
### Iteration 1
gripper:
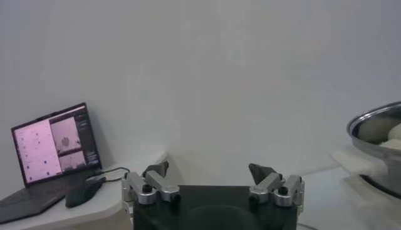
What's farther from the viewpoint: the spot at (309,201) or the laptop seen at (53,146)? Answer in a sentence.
It would be the laptop seen at (53,146).


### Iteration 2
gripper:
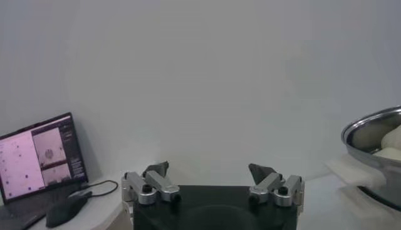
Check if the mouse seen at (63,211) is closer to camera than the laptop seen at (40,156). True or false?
True

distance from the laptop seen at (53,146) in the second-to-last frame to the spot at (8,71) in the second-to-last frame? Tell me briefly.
Estimated: 0.354 m.

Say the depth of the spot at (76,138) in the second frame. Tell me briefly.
Somewhere near 0.712 m.


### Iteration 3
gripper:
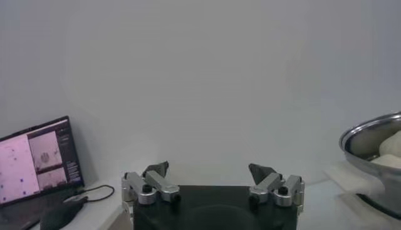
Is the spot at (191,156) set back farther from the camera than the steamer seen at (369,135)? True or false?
True

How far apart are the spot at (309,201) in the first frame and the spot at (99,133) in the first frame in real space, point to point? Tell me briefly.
Around 0.734 m, point to point.


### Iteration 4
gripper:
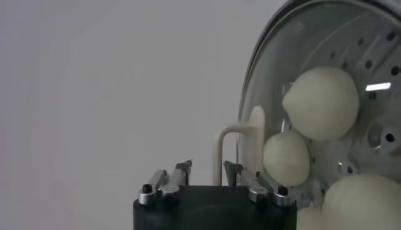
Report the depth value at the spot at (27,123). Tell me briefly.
Roughly 0.501 m.


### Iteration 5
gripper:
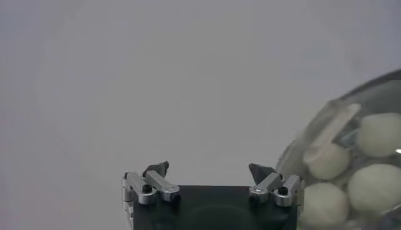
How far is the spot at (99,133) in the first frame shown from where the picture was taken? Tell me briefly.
About 0.781 m.

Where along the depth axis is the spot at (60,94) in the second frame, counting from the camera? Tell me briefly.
Somewhere near 0.731 m.

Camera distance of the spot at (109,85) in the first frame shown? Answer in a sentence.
It's roughly 0.744 m from the lens.

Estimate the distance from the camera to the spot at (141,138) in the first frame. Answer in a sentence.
I'd estimate 0.756 m.

